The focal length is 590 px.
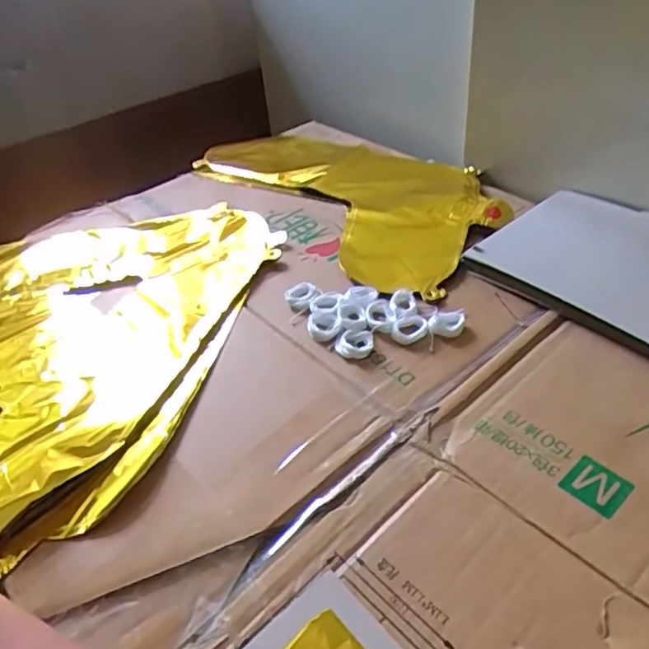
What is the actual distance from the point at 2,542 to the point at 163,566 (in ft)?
0.346

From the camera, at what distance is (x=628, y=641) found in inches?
11.62

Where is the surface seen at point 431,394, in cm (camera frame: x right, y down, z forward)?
(7.9, 5.2, 43.4)

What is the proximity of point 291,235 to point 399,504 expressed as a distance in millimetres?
343

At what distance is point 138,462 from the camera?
40.4 centimetres

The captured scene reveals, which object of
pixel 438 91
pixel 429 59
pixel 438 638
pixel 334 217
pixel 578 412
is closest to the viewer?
pixel 438 638

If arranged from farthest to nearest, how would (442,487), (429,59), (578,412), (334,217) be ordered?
(429,59), (334,217), (578,412), (442,487)

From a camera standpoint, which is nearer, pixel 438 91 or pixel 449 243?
pixel 449 243

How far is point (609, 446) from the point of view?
0.388 meters

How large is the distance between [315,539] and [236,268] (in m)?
0.295

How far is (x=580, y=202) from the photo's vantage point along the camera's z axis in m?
0.594

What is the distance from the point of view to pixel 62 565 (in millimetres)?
353

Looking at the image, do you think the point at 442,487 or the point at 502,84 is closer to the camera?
the point at 442,487

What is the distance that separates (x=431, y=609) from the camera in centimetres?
31.7

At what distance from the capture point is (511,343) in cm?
47.2

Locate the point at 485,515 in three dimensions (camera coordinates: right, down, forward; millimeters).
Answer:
(97, 115, 354)

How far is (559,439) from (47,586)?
331mm

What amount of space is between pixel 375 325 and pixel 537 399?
0.457ft

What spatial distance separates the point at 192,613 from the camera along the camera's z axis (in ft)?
1.084

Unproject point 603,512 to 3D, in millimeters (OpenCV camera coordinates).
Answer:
(166, 112, 352)

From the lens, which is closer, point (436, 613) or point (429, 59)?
point (436, 613)

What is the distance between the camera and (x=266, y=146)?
82.0 cm

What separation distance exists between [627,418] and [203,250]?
1.333ft
